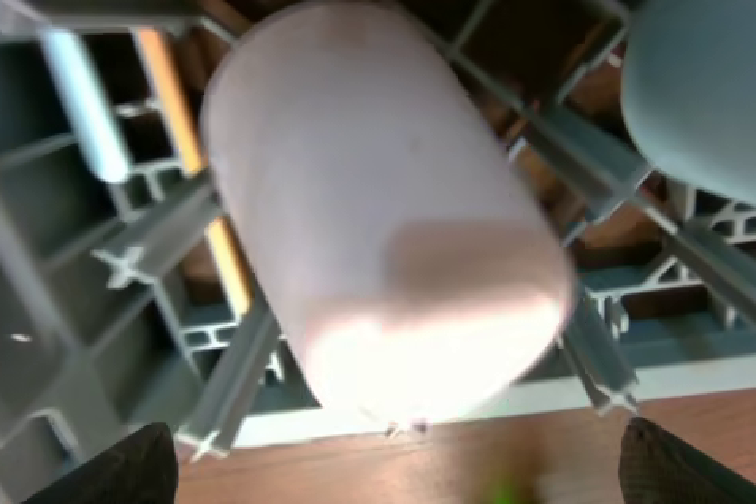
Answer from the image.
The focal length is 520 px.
(1) Looking down the gripper's axis, how far ahead of the tips is the pink cup at x=374, y=232? Answer in centimeters. Format: JSON
Solution: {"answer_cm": 1.6}
(2) sideways + vertical offset from gripper axis to the pink cup at x=374, y=232
Answer in centimeters. Format: JSON Use signs: + is right and down.
Solution: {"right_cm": -0.5, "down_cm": -4.0}
